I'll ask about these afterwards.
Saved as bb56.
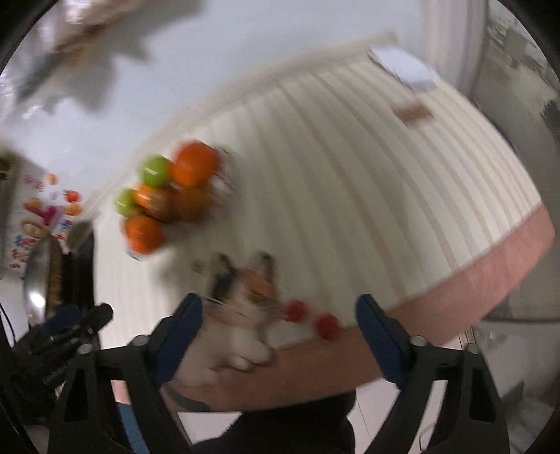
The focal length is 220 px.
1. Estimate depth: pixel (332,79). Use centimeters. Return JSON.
{"answer_cm": 34}
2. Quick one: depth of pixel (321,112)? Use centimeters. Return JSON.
{"answer_cm": 33}
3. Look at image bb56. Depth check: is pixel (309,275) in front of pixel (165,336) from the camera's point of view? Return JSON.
{"answer": false}
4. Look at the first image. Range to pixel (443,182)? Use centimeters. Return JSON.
{"answer_cm": 23}
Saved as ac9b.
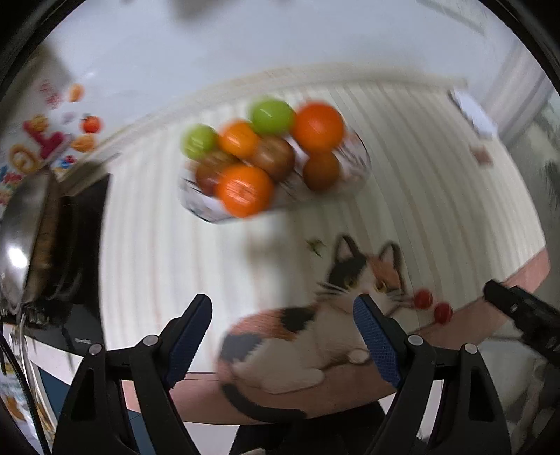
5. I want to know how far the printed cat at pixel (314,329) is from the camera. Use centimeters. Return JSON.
{"answer_cm": 24}
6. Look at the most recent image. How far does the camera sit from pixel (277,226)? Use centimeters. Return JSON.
{"answer_cm": 29}
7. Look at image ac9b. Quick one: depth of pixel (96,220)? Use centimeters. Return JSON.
{"answer_cm": 33}
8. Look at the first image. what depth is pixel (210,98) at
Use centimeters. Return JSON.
{"answer_cm": 38}
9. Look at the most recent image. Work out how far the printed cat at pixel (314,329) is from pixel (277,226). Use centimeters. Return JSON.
{"answer_cm": 14}
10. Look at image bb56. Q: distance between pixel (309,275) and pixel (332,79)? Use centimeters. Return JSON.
{"answer_cm": 39}
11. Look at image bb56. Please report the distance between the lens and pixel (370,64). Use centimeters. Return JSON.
{"answer_cm": 33}
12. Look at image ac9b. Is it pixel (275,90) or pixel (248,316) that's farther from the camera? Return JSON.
{"answer": "pixel (275,90)"}
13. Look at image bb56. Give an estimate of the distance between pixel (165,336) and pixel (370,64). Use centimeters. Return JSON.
{"answer_cm": 55}
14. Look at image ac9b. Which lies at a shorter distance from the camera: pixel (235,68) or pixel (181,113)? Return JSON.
{"answer": "pixel (235,68)"}
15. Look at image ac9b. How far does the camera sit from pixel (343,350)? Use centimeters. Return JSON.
{"answer_cm": 23}
